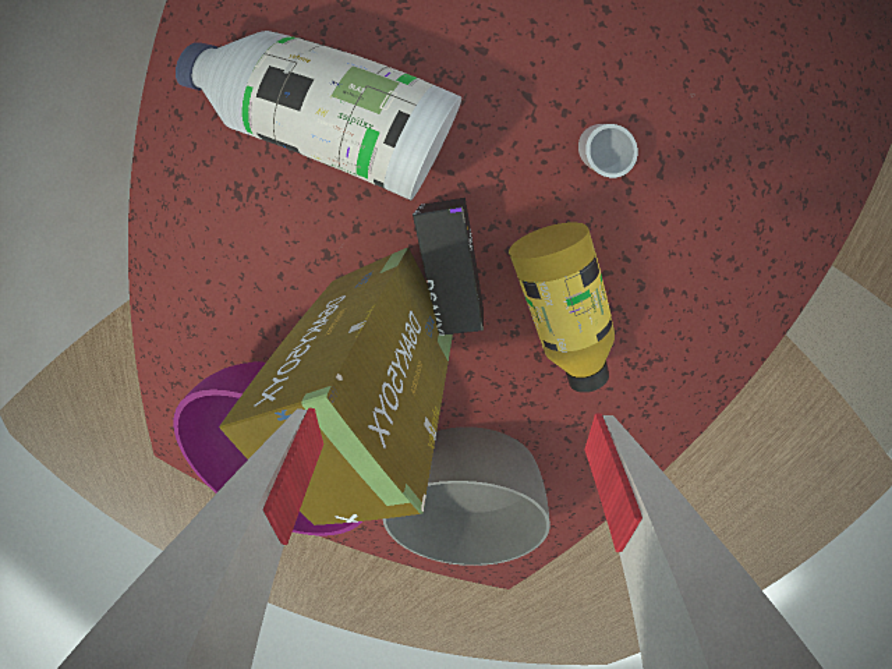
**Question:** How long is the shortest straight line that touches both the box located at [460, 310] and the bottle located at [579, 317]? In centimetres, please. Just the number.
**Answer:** 2.2

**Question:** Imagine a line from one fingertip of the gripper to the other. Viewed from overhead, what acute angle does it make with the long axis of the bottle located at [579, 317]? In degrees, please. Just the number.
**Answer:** 67

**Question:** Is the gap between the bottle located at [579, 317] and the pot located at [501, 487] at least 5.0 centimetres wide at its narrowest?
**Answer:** yes

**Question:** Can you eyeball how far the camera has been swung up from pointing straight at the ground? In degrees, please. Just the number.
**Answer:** 32

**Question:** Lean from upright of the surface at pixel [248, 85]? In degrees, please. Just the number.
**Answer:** 89

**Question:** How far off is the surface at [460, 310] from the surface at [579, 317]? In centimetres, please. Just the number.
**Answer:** 7.2

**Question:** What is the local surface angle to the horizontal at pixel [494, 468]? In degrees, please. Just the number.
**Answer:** 88

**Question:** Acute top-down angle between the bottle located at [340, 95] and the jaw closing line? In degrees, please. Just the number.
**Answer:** 25

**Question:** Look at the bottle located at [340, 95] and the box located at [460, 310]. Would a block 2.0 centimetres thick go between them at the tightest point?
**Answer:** no

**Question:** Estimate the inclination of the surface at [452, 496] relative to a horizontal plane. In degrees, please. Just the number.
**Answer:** 0

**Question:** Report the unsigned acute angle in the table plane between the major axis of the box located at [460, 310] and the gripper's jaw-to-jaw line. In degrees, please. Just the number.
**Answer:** 80

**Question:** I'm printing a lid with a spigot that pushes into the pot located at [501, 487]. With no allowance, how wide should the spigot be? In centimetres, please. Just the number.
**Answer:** 13.9

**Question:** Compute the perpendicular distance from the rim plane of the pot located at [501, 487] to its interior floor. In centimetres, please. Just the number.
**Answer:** 6.1

